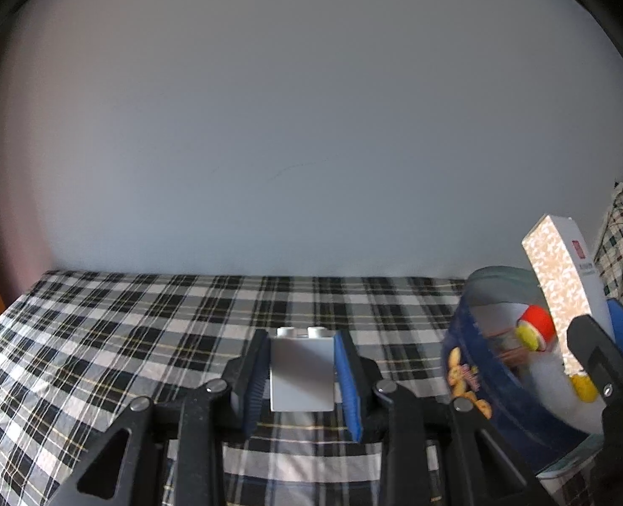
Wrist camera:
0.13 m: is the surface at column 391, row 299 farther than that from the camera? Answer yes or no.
yes
